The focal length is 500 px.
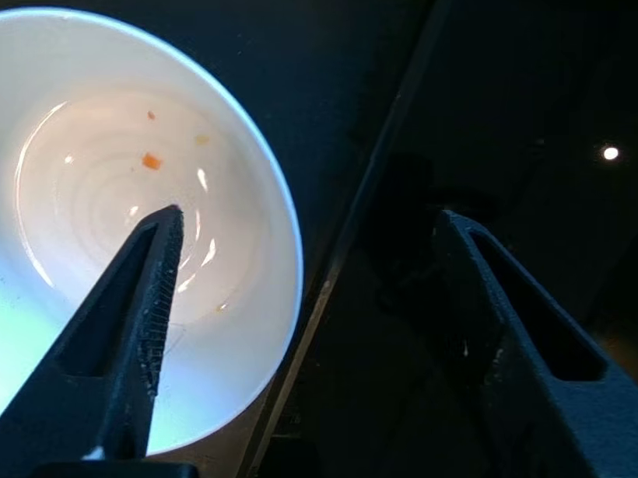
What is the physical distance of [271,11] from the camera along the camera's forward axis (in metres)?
0.154

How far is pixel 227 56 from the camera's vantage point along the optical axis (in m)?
0.158

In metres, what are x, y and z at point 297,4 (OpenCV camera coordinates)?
(-0.007, -0.072, 0.153)

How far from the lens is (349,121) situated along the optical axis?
164 millimetres

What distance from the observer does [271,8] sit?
15.3 centimetres

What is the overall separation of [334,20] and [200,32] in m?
0.042

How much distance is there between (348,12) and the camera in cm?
15.4

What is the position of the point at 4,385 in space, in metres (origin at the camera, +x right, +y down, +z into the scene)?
(-0.094, 0.044, 0.139)

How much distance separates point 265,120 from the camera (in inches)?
6.47

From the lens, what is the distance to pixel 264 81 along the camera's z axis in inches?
6.31

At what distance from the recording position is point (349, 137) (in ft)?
0.541

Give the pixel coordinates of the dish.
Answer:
(6, 234)
